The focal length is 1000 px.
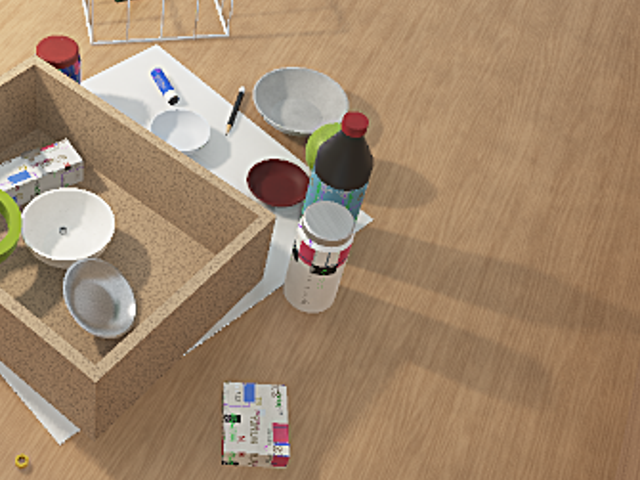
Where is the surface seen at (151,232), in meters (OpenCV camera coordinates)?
(-0.213, -0.009, 1.259)

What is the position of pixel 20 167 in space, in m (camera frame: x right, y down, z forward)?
(-0.381, -0.091, 1.236)

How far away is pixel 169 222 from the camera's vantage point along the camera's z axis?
1274mm

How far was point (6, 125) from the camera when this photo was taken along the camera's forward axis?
50.14 inches

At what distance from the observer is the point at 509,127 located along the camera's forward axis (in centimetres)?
151.3

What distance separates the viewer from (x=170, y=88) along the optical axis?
55.61 inches

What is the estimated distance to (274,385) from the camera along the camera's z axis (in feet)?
3.689

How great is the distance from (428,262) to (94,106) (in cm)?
47.2

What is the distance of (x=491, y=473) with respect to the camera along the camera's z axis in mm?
1141

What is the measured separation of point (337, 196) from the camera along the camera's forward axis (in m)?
1.206

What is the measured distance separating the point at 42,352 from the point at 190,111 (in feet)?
1.566

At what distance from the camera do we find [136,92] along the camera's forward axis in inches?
55.97
